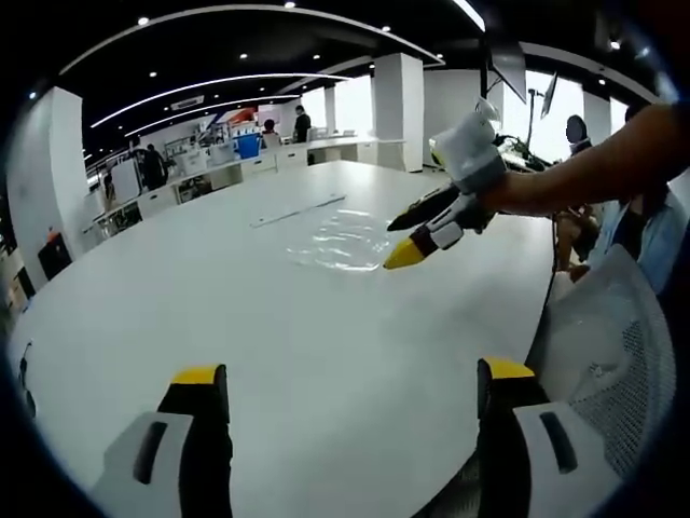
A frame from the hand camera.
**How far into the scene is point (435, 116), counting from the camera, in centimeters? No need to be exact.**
~407 cm

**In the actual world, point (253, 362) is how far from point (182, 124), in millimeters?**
~7975 mm

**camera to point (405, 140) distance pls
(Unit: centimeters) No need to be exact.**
~399 cm

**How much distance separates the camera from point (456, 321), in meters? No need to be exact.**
~0.27 m

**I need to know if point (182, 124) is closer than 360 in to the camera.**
Yes

